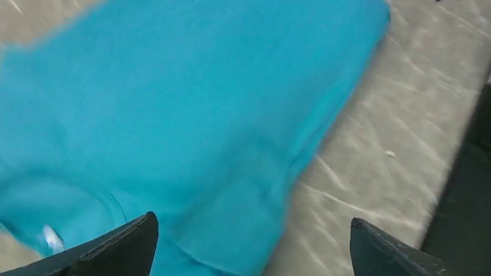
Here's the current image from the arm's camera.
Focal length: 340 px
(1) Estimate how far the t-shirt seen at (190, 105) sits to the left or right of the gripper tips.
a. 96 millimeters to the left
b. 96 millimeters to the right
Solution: a.
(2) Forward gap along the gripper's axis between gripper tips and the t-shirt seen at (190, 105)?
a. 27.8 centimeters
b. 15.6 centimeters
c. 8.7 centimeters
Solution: a.
